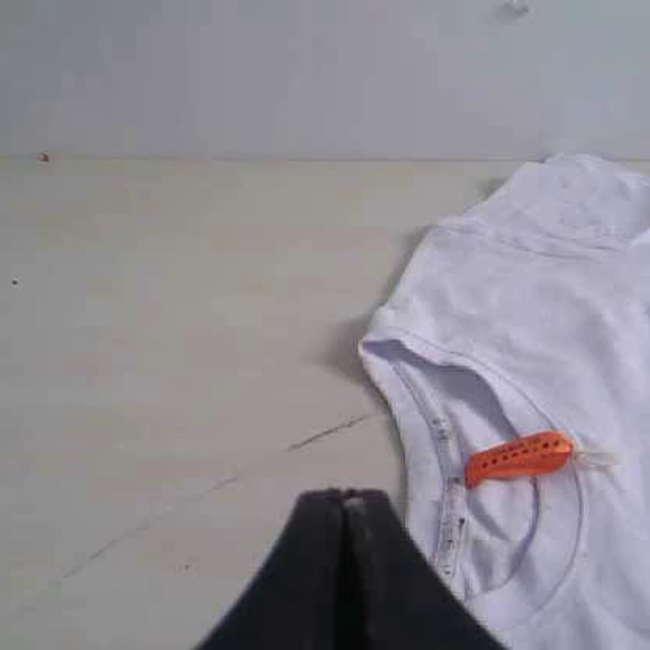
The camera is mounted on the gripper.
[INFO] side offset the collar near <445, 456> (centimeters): 5.2 to the right
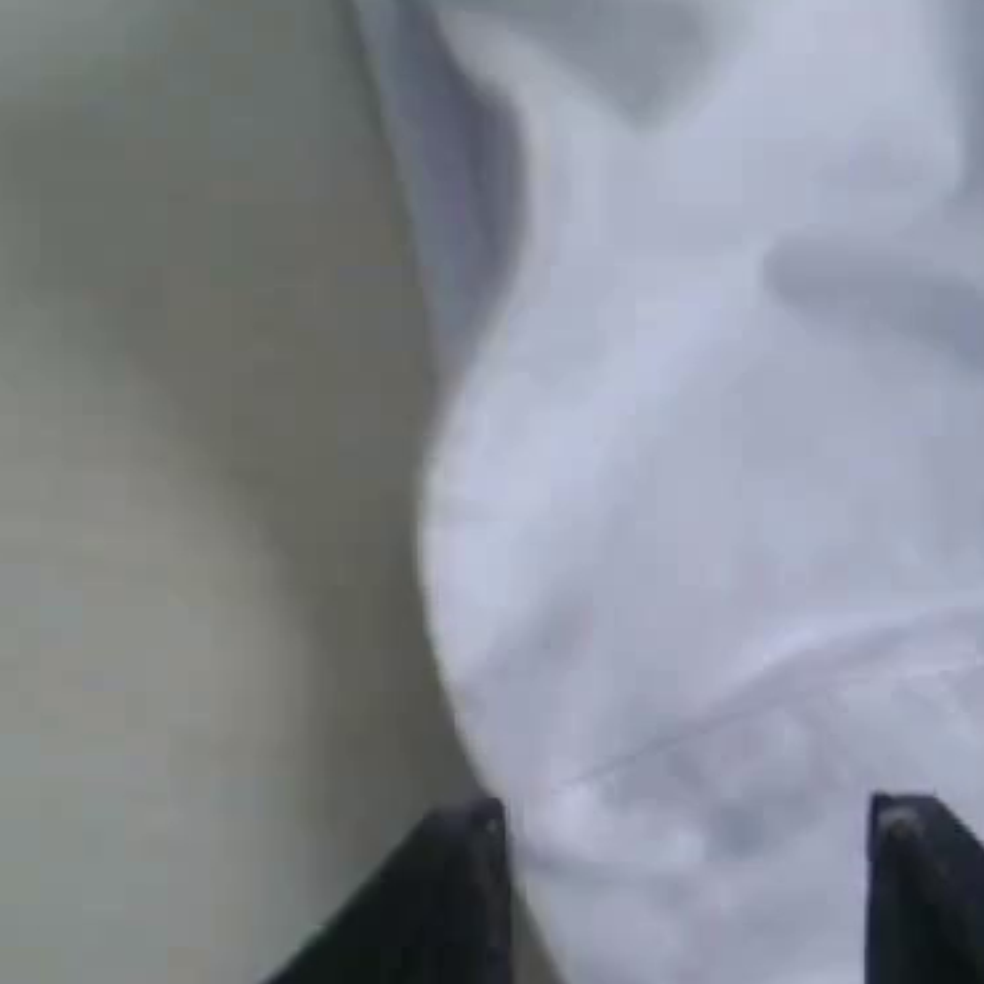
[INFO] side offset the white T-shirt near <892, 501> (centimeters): 3.5 to the right
